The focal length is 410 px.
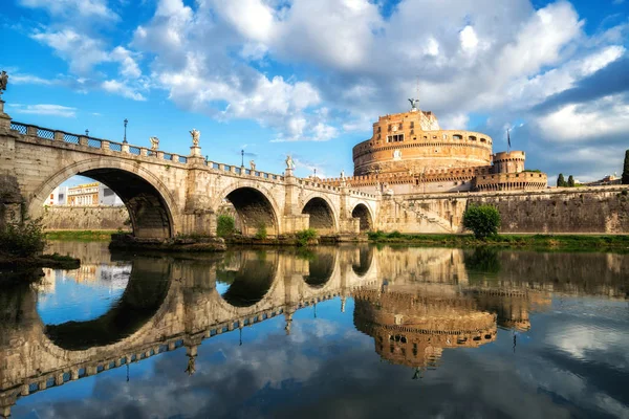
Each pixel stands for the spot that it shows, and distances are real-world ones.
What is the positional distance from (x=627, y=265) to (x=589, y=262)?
227cm

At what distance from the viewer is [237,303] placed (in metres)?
12.6

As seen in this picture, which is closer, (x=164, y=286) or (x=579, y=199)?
(x=164, y=286)

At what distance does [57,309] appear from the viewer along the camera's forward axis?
439 inches

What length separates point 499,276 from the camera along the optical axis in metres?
18.8

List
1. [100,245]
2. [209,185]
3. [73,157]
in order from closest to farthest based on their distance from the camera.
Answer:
[73,157] < [209,185] < [100,245]

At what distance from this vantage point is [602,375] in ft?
22.3

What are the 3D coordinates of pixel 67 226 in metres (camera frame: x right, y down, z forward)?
(-41.98, 2.94, 69.75)

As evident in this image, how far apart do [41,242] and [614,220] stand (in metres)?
58.5

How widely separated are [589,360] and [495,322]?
282cm

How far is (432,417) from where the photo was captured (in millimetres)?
5410

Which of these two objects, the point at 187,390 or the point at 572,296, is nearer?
the point at 187,390

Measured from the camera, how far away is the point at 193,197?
30.5 meters

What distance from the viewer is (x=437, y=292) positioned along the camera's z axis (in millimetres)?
14492

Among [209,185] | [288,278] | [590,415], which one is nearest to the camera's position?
[590,415]

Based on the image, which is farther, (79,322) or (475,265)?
(475,265)

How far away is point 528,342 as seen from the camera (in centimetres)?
869

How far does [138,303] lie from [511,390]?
1022cm

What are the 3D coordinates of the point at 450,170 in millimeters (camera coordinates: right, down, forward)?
(25300, -7326, 76438)

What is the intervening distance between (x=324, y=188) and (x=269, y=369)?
4270 cm

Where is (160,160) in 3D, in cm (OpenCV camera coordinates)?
(-1071, -340, 2859)

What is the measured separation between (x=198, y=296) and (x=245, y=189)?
82.7 ft

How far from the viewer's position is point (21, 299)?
1209 cm
